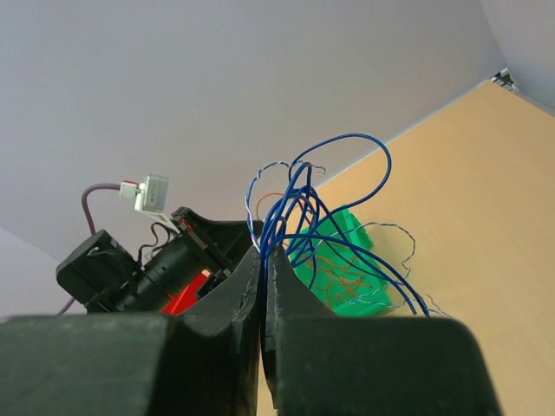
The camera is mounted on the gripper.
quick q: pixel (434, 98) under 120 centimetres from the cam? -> yep
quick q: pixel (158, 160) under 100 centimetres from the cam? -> yep
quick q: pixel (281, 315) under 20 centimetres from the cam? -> yep
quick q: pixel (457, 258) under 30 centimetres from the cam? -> nope
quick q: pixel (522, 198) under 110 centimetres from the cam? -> yep
